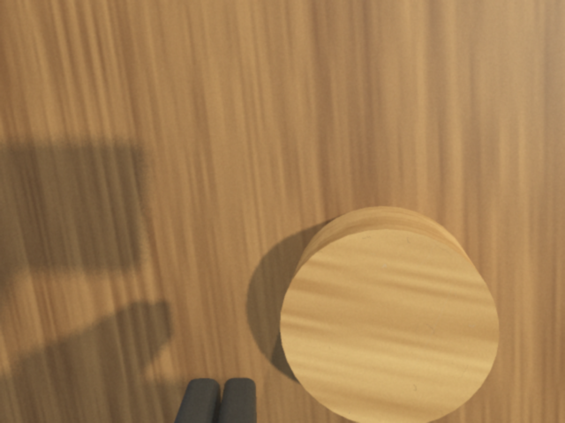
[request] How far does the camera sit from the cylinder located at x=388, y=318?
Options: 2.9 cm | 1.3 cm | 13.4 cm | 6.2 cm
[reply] 13.4 cm
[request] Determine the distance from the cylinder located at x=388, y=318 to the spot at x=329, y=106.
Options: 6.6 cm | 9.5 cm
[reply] 6.6 cm
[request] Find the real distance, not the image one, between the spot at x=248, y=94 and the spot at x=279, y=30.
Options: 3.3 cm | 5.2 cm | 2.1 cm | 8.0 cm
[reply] 2.1 cm
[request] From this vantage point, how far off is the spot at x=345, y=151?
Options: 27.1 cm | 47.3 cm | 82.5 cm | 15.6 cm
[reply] 15.6 cm
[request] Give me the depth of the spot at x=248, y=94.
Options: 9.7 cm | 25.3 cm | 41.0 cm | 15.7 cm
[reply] 15.7 cm
